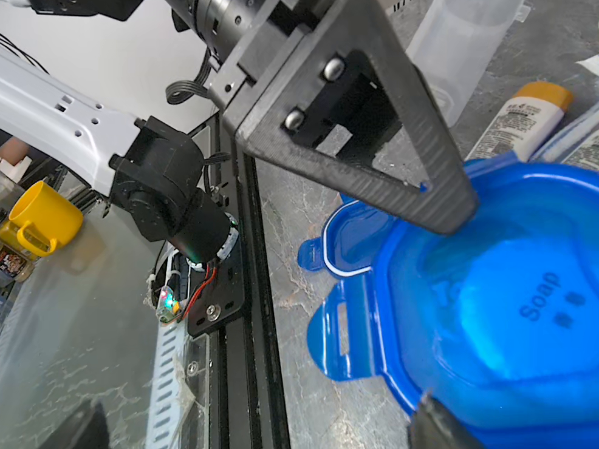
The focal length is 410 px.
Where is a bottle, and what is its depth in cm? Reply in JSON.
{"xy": [520, 128], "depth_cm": 30.1}
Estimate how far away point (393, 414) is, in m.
0.25
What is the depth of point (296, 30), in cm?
14.3
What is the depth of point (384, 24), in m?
0.13
